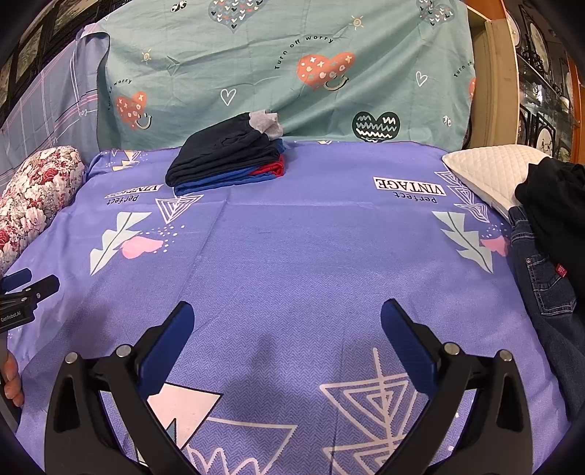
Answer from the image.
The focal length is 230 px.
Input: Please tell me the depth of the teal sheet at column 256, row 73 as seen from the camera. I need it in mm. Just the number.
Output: 465
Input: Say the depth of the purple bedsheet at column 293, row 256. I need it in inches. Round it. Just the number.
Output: 11
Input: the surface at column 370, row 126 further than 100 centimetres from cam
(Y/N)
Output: N
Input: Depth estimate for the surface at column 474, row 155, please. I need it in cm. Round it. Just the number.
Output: 39
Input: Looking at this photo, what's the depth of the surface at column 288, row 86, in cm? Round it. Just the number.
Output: 48
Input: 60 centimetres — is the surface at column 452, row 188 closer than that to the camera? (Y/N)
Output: Y
